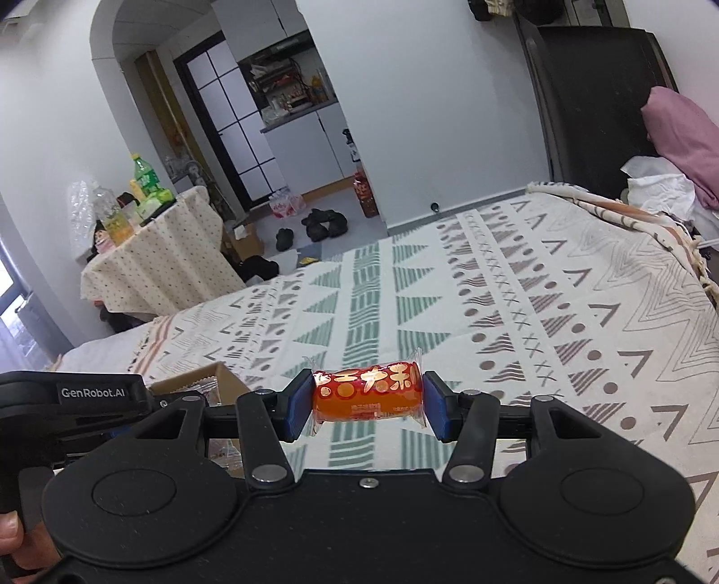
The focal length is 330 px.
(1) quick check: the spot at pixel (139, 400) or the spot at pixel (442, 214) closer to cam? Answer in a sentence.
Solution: In the comparison between the spot at pixel (139, 400) and the spot at pixel (442, 214), the closer to the camera is the spot at pixel (139, 400).
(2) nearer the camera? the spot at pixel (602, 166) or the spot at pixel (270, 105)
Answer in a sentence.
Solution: Weighing the spot at pixel (602, 166) against the spot at pixel (270, 105) for camera distance, the nearer is the spot at pixel (602, 166).
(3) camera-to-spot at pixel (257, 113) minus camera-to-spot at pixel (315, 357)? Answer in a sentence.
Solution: Relative to the spot at pixel (315, 357), the spot at pixel (257, 113) is further back by 2.23 meters.
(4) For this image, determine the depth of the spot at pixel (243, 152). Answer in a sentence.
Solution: The camera sees the spot at pixel (243, 152) at a depth of 2.93 meters.
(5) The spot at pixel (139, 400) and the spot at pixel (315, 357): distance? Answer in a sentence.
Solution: A string stretched from the spot at pixel (139, 400) to the spot at pixel (315, 357) would measure 0.37 meters.
